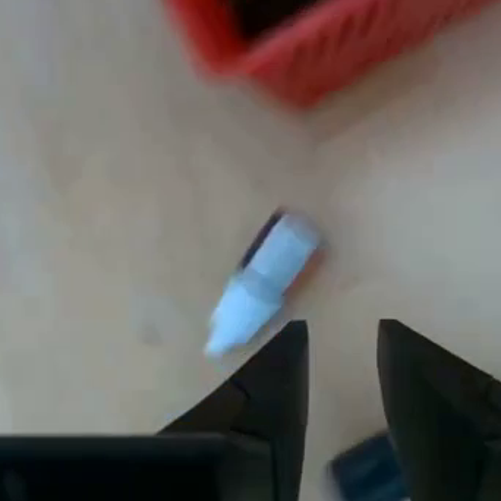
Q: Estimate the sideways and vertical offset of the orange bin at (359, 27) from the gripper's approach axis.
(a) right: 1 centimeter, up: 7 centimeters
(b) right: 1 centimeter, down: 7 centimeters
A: (a) right: 1 centimeter, up: 7 centimeters
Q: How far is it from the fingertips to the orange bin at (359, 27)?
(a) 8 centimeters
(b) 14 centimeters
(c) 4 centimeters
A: (a) 8 centimeters
